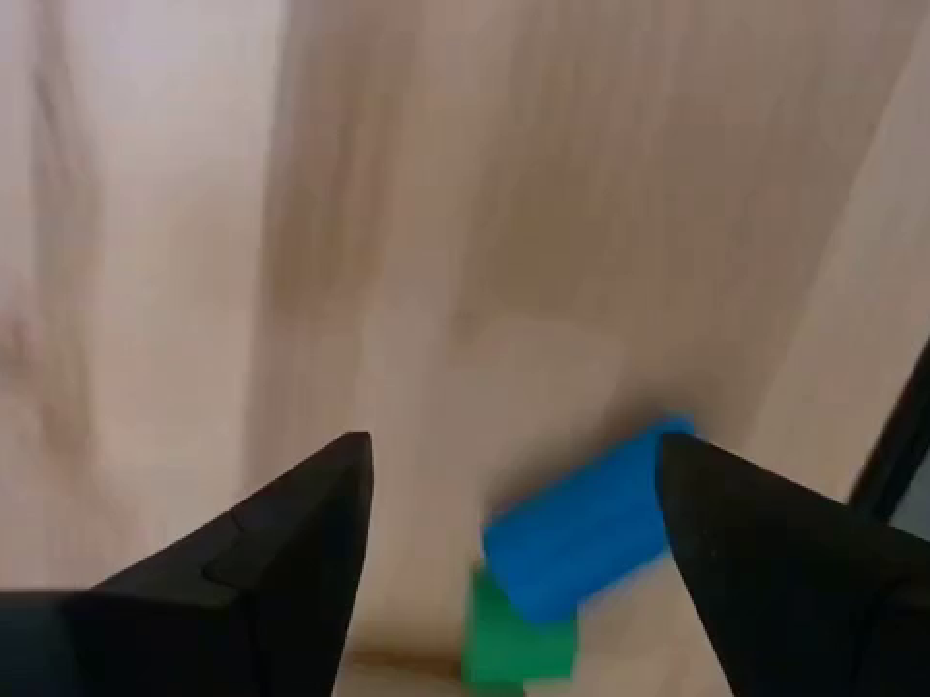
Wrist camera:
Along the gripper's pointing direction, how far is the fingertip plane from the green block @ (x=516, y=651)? 1.7 in forward.
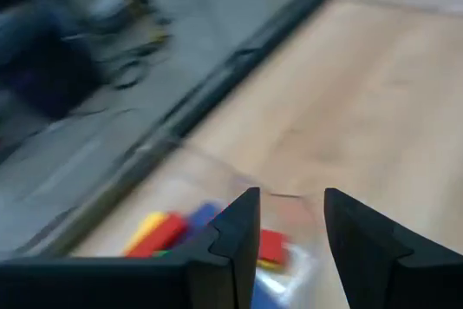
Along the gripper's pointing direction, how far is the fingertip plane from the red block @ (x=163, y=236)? 5.2 in forward.
